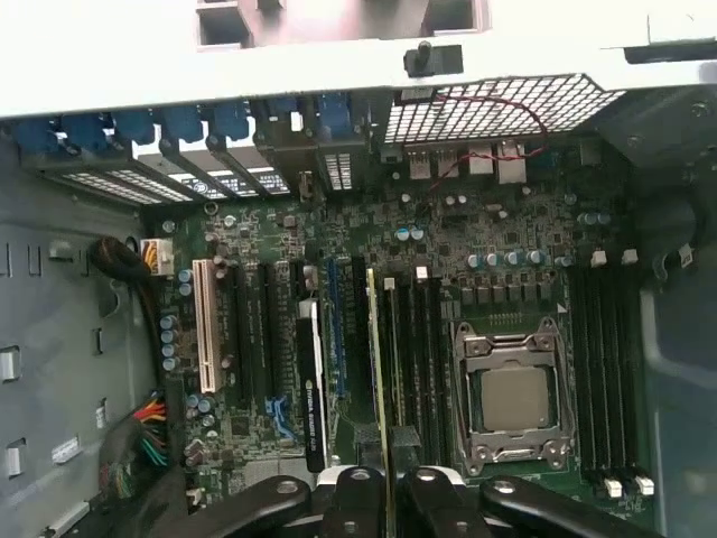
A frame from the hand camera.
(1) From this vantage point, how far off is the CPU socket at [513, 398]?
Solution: The CPU socket at [513, 398] sits about 291 millimetres away.
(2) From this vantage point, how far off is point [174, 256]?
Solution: Point [174, 256] sits about 297 millimetres away.
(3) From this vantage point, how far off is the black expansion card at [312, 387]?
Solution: The black expansion card at [312, 387] sits about 227 millimetres away.
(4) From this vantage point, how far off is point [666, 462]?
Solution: Point [666, 462] sits about 286 millimetres away.
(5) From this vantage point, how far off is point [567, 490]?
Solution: Point [567, 490] sits about 296 millimetres away.
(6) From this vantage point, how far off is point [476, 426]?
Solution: Point [476, 426] sits about 293 millimetres away.
